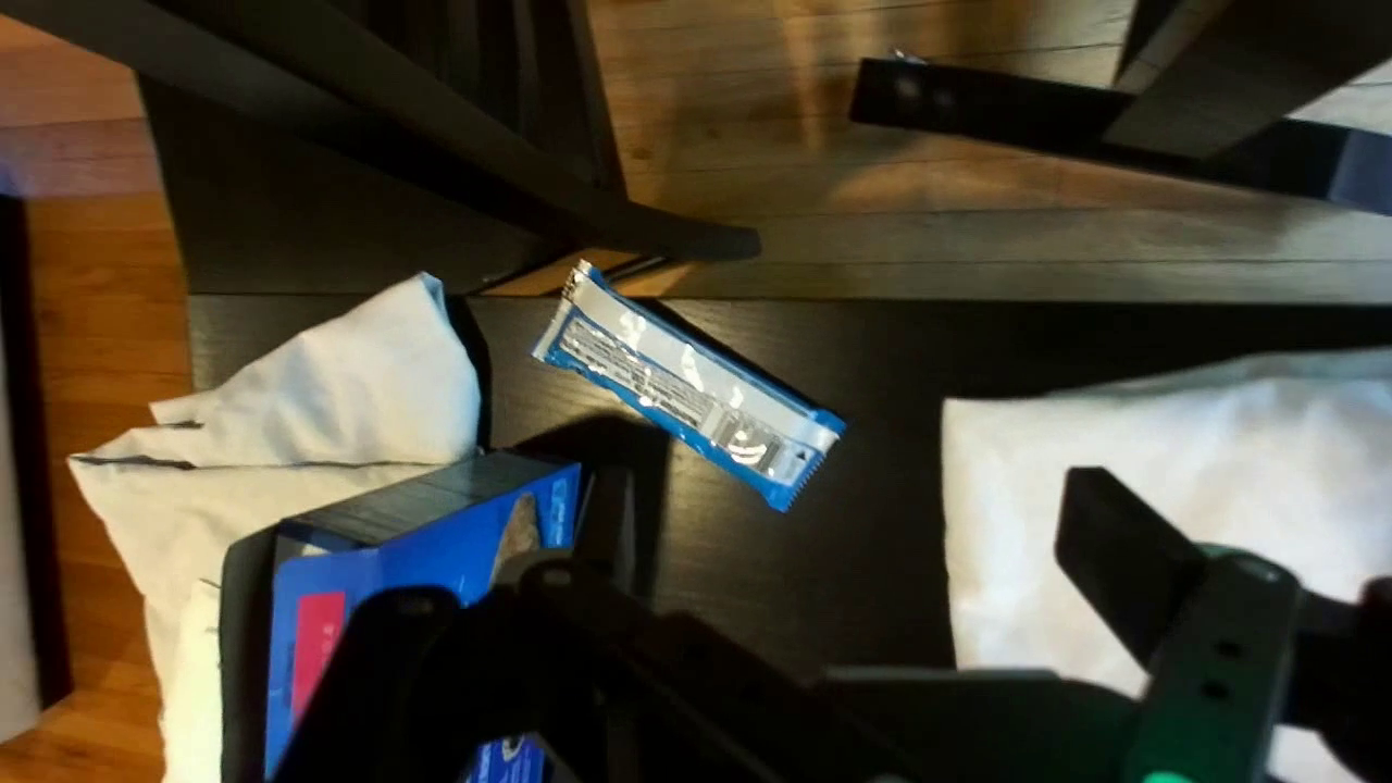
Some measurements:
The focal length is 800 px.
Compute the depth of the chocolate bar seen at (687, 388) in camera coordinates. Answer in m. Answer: 0.362 m.
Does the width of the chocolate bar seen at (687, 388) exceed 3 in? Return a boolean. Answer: False
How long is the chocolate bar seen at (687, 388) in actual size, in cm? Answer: 14.3 cm.
